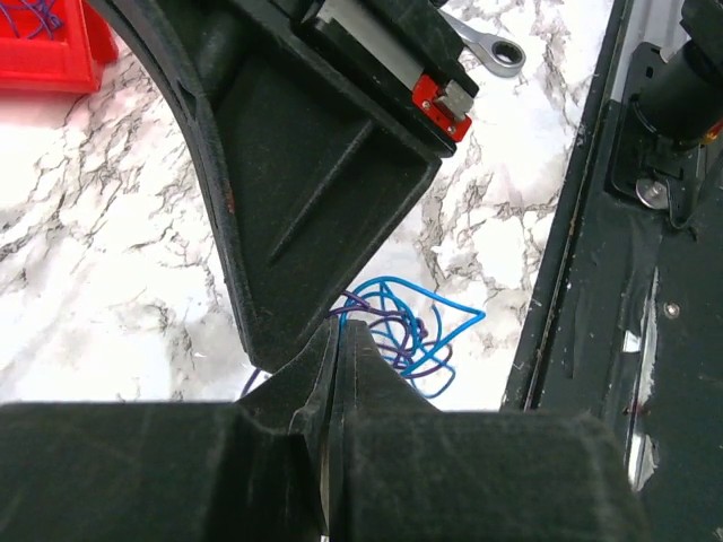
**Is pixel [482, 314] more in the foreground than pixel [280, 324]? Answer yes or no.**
no

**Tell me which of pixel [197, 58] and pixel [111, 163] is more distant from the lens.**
pixel [111, 163]

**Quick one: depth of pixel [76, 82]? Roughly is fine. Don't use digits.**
twenty-eight centimetres

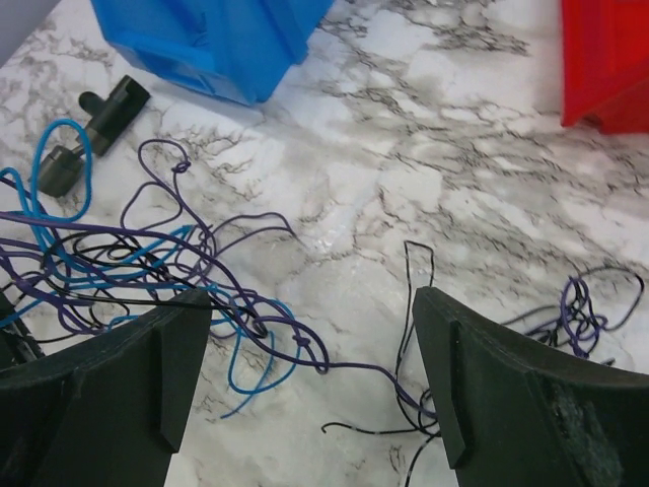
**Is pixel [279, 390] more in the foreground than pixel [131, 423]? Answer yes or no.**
no

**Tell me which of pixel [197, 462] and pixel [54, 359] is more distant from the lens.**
pixel [197, 462]

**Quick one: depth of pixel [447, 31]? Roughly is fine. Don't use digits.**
twenty-nine centimetres

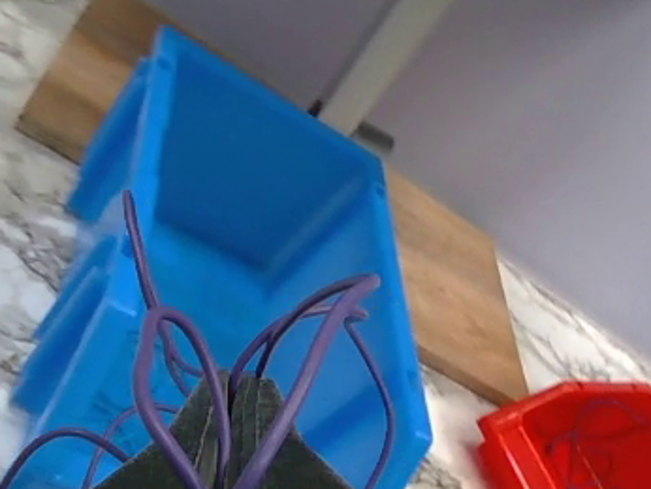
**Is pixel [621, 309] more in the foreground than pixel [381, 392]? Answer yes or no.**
no

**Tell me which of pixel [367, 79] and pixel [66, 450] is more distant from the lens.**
pixel [367, 79]

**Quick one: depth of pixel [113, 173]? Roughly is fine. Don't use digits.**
thirty-seven centimetres

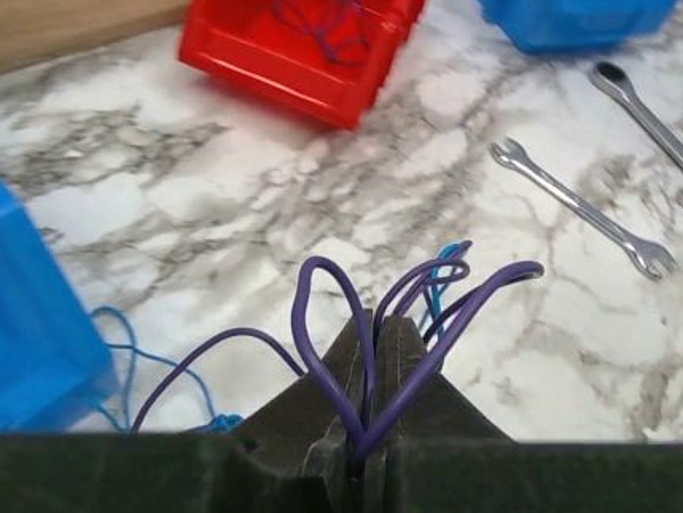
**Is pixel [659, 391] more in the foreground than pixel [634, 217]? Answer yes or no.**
yes

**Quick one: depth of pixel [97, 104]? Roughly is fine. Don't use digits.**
thirty-nine centimetres

